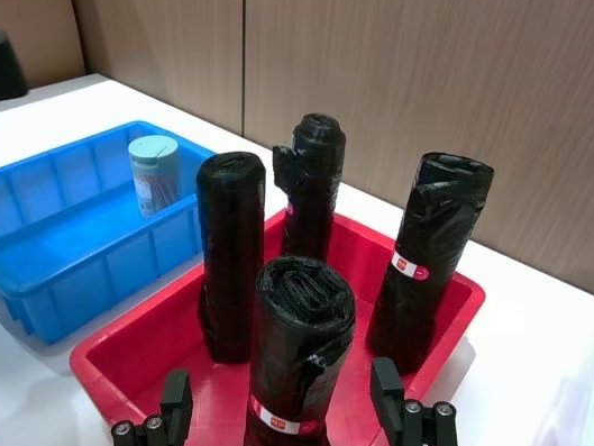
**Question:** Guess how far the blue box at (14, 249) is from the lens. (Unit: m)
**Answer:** It's roughly 0.411 m from the lens.

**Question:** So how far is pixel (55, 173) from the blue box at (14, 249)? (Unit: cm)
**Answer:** I get 8.7 cm.

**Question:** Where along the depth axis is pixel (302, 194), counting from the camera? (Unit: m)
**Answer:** 0.338 m from the camera.

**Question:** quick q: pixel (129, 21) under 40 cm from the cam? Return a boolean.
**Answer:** false

